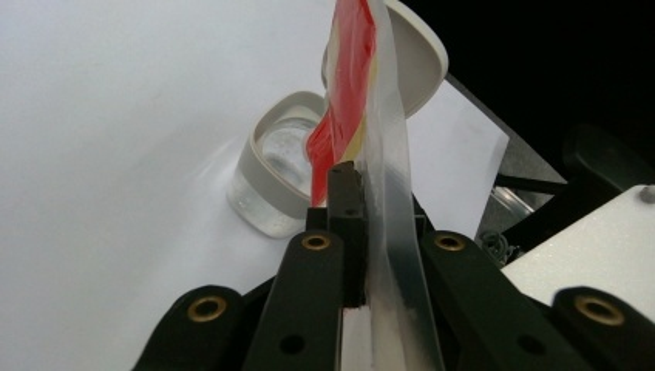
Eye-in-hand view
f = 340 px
Operator: Tell me how far into the scene the spot at pixel (308, 124) sits, measured from the camera.
A: 15.9 centimetres
B: 10.0 centimetres
C: 25.4 centimetres
D: 40.6 centimetres
Robot: C
Operator: closest to cam between the spot at pixel (295, 27) and the spot at pixel (246, 229)?
A: the spot at pixel (246, 229)
B: the spot at pixel (295, 27)
Robot: A
Operator: Give me the range from the camera to the spot at pixel (244, 76).
A: 71.0 centimetres
B: 34.5 centimetres
Robot: B
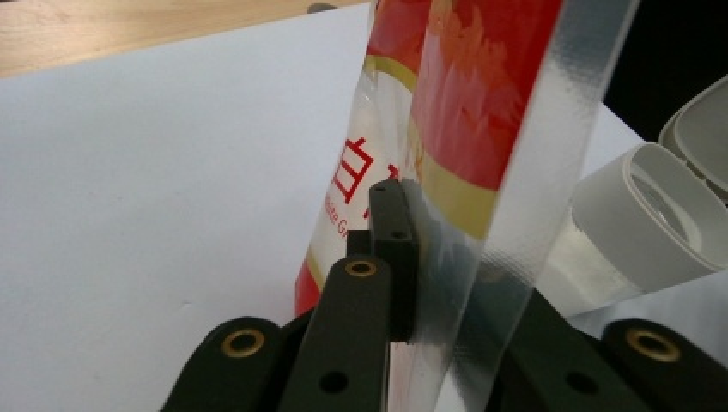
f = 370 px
Operator: Tell me how far into the scene the spot at pixel (167, 273) sits, measured from the camera.
A: 28.6 centimetres
B: 12.0 centimetres
C: 7.8 centimetres
D: 18.5 centimetres
Robot: D
Operator: closest to cam between the spot at pixel (309, 134) and the spot at pixel (153, 261)?
A: the spot at pixel (153, 261)
B: the spot at pixel (309, 134)
Robot: A
Operator: Give me the range from the camera to the spot at pixel (303, 57).
A: 30.1 centimetres
B: 15.7 centimetres
Robot: A
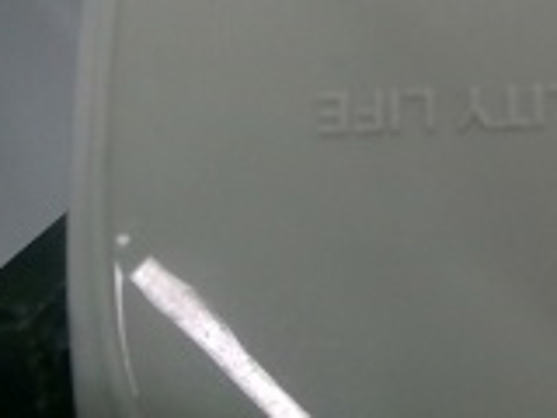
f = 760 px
Operator: Tell me how far into the scene the spot at pixel (165, 242) sits, measured from the camera.
A: 3.5 centimetres
B: 0.8 centimetres
C: 7.5 centimetres
D: 1.7 centimetres
Robot: C
Operator: closest to cam between the spot at pixel (26, 200) and the spot at pixel (287, 29)?
A: the spot at pixel (26, 200)
B: the spot at pixel (287, 29)
Robot: B
Operator: Give me the range from the camera to the spot at pixel (217, 165).
A: 12.7 centimetres
B: 4.5 centimetres
C: 7.6 centimetres
D: 2.7 centimetres
Robot: C
